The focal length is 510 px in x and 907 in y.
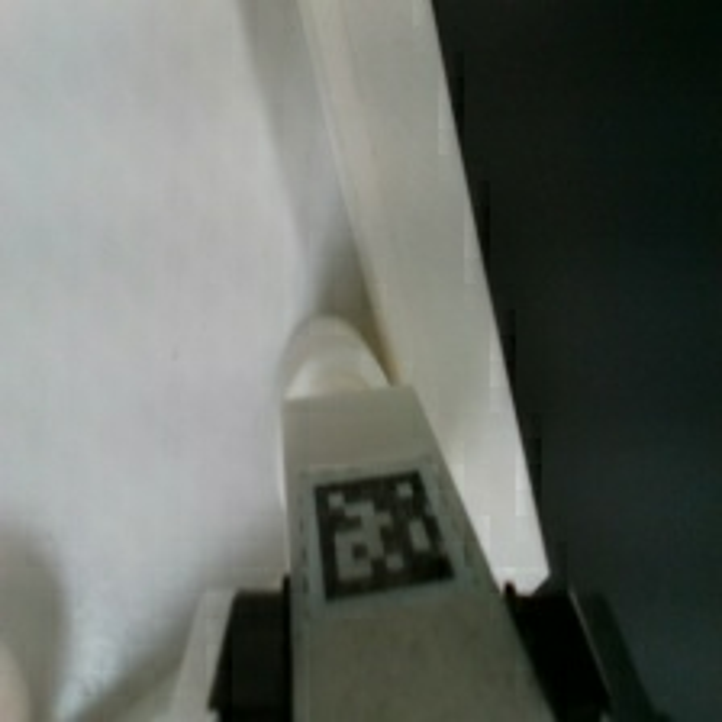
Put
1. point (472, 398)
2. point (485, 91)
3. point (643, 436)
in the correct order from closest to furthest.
point (472, 398), point (485, 91), point (643, 436)

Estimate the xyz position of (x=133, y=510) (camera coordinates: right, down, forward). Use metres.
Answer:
(-0.067, 0.025, 0.147)

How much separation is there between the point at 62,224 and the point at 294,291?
6.2 centimetres

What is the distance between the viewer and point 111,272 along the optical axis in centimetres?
13.9

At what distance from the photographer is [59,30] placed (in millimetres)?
131

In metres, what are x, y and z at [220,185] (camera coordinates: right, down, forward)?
(-0.040, -0.027, 0.142)

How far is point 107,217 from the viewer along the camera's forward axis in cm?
13.8

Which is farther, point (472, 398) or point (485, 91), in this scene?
point (485, 91)

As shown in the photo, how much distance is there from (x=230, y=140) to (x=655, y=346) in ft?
0.475

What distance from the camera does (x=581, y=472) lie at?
175mm

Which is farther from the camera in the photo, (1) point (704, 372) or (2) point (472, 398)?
(1) point (704, 372)

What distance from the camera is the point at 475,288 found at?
0.131 metres

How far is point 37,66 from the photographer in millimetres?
131

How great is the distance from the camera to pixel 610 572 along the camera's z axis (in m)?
0.182

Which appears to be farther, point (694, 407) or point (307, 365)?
point (694, 407)

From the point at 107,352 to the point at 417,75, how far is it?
3.69 inches

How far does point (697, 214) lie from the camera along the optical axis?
0.173 m

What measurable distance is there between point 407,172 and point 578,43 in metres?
0.071

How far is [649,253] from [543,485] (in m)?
0.056

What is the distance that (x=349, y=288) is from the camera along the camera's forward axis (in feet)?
0.497

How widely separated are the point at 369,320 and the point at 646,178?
96 mm

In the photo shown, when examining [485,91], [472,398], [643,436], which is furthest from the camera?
[643,436]

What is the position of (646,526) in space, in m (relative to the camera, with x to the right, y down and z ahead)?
(0.100, 0.034, 0.183)
